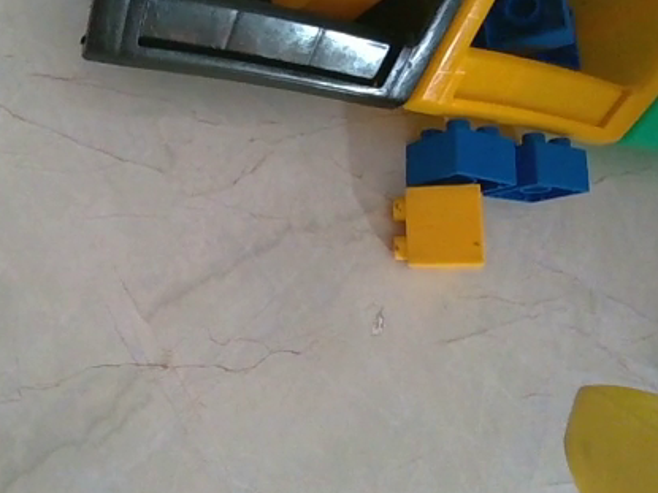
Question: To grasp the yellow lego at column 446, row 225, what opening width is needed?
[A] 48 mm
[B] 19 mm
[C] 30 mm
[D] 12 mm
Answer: C

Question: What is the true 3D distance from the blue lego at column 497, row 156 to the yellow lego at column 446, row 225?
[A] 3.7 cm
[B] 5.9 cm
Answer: A

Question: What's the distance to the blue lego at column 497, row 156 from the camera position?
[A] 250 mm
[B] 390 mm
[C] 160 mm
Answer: A

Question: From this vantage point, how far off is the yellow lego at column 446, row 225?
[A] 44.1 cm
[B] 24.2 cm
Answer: B

